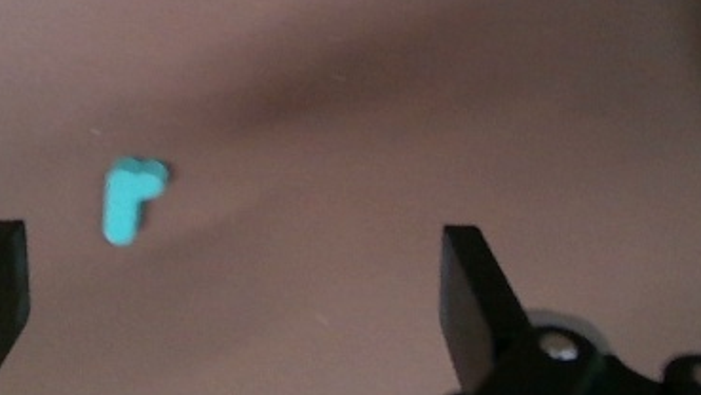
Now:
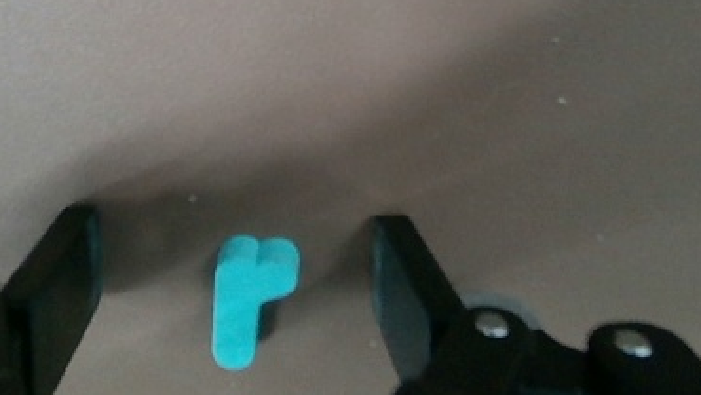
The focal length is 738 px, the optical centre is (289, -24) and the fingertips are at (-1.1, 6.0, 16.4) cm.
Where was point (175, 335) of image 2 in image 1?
[78, 220]
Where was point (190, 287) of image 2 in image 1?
[89, 189]
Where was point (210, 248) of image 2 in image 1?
[104, 163]
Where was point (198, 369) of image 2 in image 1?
[94, 243]
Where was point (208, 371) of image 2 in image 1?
[101, 245]
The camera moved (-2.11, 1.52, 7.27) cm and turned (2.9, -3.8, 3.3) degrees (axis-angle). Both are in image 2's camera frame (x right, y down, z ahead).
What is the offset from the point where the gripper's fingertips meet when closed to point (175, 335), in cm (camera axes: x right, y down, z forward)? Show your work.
In image 1: (78, 220)
Lens distortion: small
Without the rotation = (78, 220) rotated by (-2.9, 3.8, -3.3) degrees = (142, 268)
Parallax in y = 268 - 335 = -67 px
Pixels from centre = 268 - (-24) = 292 px
Depth = (focal length * move down - pixels from centre * move ahead) / parallax = (738 * 1.52 - 292 * 7.27) / (-67) = (1121.76 - 2122.84) / (-67) = -1001.08 / (-67) = 14.9 cm
Right of the camera = (x - centre x) * depth / focal length = (175 - 289) * 14.9 / 738 = -2.3 cm
Down from the camera = (y - centre y) * depth / focal length = (335 - (-24)) * 14.9 / 738 = 7.2 cm
From the fingertips = (right, down, depth) - fingertips = (-2.3, 7.2, 14.9) - (-1.1, 6.0, 16.4) = (-1.2, 1.2, -1.5) cm
If I closed now, would that point be between the fingertips? maybe
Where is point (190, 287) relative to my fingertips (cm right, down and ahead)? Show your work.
In image 1: (89, 189)
Lens distortion: small
Without the rotation = (89, 189) rotated by (-2.9, 3.8, -3.3) degrees = (151, 236)
Parallax in y = 236 - 287 = -51 px
Pixels from centre = 236 - (-24) = 260 px
Depth = (focal length * move down - pixels from centre * move ahead) / parallax = (738 * 1.52 - 260 * 7.27) / (-51) = (1121.76 - 1890.2) / (-51) = -768.44 / (-51) = 15.1 cm
Right of the camera = (x - centre x) * depth / focal length = (190 - 289) * 15.1 / 738 = -2.0 cm
Down from the camera = (y - centre y) * depth / focal length = (287 - (-24)) * 15.1 / 738 = 6.4 cm
From the fingertips = (right, down, depth) - fingertips = (-2.0, 6.4, 15.1) - (-1.1, 6.0, 16.4) = (-0.9, 0.4, -1.3) cm
If I closed now, would that point be between the fingertips? yes
